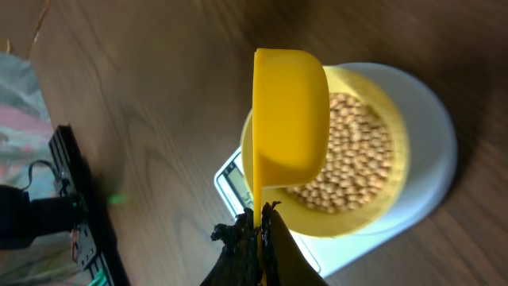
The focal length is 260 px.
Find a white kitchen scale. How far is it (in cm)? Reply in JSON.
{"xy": [329, 253], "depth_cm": 22.8}
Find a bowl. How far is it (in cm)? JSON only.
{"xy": [314, 223], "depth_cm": 19.1}
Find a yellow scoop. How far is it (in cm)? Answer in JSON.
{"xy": [290, 87], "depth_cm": 9.6}
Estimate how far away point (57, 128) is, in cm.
55.9
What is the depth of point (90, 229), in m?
0.439
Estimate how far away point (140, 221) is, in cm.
40.5
